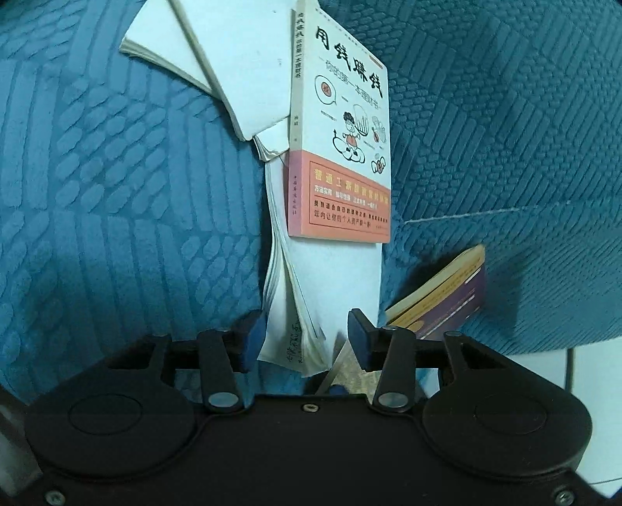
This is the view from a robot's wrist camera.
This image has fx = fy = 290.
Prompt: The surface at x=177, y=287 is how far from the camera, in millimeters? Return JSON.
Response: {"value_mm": 125}

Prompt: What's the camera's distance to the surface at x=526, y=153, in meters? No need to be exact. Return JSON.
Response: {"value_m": 0.25}

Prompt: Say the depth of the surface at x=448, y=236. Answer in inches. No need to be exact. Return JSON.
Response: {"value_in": 13}

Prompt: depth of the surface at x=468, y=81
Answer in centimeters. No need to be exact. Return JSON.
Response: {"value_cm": 24}

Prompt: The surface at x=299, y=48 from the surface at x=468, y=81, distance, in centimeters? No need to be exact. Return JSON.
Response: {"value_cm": 19}

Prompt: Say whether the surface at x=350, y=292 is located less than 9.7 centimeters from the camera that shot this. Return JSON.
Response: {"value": false}

